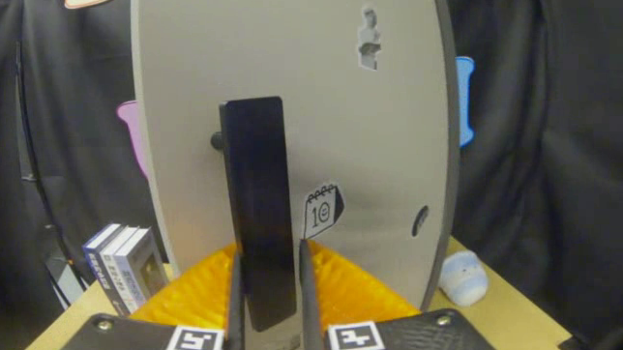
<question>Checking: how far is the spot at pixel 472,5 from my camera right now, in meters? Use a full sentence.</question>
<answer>The range from the camera to the spot at pixel 472,5 is 0.76 m.</answer>
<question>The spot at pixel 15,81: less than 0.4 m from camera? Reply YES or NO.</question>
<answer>NO</answer>
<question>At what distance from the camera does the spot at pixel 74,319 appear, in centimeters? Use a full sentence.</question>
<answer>In this image, the depth of the spot at pixel 74,319 is roughly 58 cm.</answer>
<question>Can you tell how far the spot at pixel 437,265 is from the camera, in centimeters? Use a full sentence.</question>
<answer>The camera is separated from the spot at pixel 437,265 by 45 cm.</answer>
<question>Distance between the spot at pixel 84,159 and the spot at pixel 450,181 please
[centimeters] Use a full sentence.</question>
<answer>The actual distance between the spot at pixel 84,159 and the spot at pixel 450,181 is close to 88 cm.</answer>
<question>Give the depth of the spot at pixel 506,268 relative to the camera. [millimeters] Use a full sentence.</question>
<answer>Looking through the camera, the spot at pixel 506,268 is about 1199 mm away.</answer>
